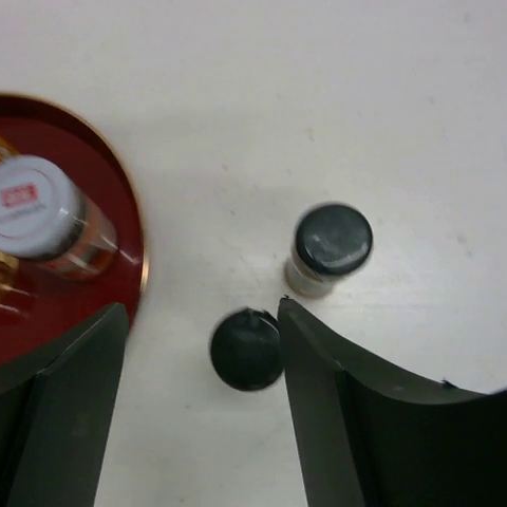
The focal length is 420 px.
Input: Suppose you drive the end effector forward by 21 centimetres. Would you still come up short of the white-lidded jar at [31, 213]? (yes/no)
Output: No
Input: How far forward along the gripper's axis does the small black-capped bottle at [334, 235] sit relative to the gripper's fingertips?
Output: It's 6.9 centimetres.
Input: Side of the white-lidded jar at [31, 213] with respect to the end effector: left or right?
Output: That's left.
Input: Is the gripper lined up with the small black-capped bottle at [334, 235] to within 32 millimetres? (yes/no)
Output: No
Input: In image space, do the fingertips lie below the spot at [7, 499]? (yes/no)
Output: No.
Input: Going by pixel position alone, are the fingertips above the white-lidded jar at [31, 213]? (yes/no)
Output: No.
